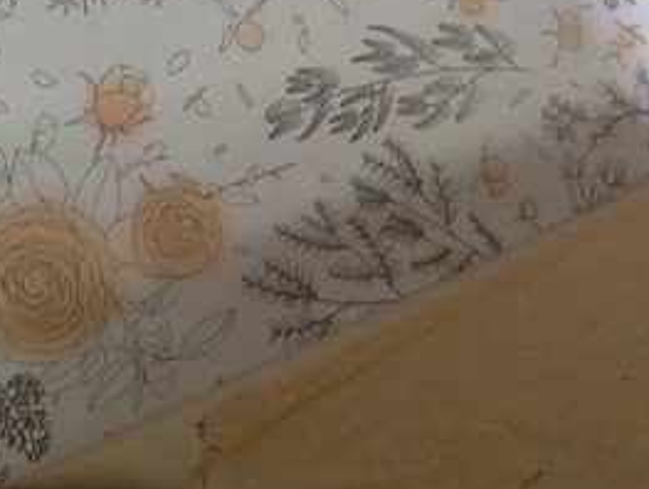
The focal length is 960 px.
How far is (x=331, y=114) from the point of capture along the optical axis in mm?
310

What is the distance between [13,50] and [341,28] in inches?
4.11

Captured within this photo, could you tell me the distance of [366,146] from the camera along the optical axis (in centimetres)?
31.4

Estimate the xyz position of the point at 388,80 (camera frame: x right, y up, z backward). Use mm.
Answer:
(21, 53, -322)

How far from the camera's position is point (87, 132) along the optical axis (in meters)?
0.269

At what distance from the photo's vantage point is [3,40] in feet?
0.857

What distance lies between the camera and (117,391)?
0.263 meters

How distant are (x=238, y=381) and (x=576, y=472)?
0.620ft

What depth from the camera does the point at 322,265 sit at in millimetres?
300

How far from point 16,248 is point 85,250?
1.8 cm

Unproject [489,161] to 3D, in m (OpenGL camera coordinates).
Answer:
(0.058, 0.028, -0.339)

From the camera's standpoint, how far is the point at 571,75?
1.194ft

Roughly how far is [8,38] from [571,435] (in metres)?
0.209

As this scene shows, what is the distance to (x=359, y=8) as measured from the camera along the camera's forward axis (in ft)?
1.049

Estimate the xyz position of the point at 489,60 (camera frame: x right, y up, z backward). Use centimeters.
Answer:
(5.9, 6.4, -34.5)

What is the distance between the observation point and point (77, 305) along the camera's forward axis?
0.261 m
